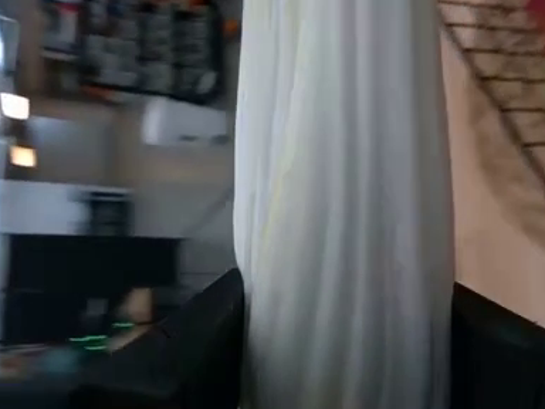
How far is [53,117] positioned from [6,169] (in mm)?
634

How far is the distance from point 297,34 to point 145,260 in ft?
12.86

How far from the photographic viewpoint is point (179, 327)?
0.07 m

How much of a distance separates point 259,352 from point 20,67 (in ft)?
16.62

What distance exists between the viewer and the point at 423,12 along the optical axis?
3.32 inches

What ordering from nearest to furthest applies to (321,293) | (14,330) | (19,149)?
(321,293)
(14,330)
(19,149)

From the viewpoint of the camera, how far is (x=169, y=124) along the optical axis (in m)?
4.40

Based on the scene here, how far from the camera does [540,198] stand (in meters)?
0.38

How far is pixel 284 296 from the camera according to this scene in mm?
81

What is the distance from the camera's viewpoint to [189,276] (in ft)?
12.84

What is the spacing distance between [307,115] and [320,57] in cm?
1.1

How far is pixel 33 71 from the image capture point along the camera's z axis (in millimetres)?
4411

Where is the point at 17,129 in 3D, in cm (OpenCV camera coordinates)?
(-233.9, -68.4, 434.4)

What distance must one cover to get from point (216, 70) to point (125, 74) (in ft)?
2.85

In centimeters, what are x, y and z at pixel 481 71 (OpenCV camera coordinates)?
(20.6, -13.1, 44.2)

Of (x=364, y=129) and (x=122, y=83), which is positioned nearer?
(x=364, y=129)

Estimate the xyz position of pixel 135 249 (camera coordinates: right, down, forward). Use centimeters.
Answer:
(-112.2, 37.0, 384.2)

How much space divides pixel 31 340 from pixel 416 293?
3842 millimetres

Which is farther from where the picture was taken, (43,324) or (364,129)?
(43,324)

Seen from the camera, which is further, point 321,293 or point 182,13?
point 182,13

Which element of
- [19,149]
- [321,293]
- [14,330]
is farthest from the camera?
[19,149]

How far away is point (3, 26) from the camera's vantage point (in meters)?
4.37

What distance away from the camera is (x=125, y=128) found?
4551 mm
